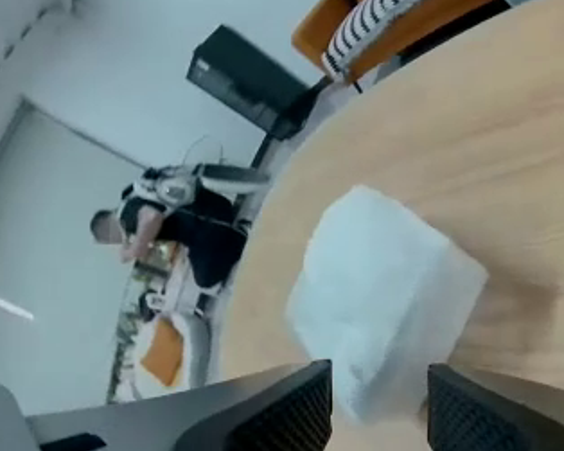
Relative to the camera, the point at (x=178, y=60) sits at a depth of 2.59 m.
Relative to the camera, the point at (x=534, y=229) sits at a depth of 0.09 m.
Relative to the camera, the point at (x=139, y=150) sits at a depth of 2.60 m.
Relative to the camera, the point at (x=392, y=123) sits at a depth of 0.25 m.
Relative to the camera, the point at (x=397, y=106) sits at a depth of 0.25 m.
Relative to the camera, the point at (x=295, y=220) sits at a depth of 0.36 m.
